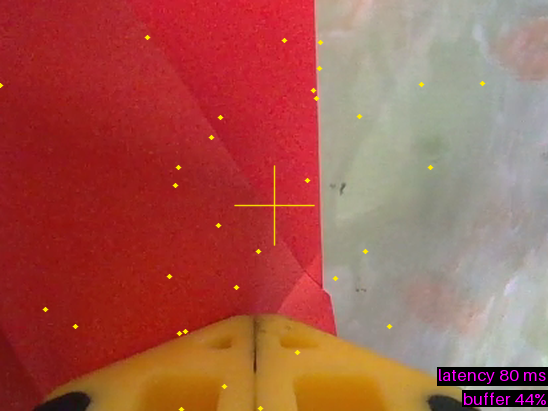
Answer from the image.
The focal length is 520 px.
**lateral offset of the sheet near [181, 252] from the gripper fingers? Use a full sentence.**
To line the gripper up with the sheet near [181, 252], it needs to move 11mm to the left.

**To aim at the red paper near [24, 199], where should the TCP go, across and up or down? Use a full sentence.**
You point straight at the red paper near [24, 199] after moving 28mm to the left and 36mm up.

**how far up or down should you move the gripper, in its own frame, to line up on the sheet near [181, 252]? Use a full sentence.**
In the wrist view, the vertical jog that puts the tool tip in line with the sheet near [181, 252] is 19mm up.

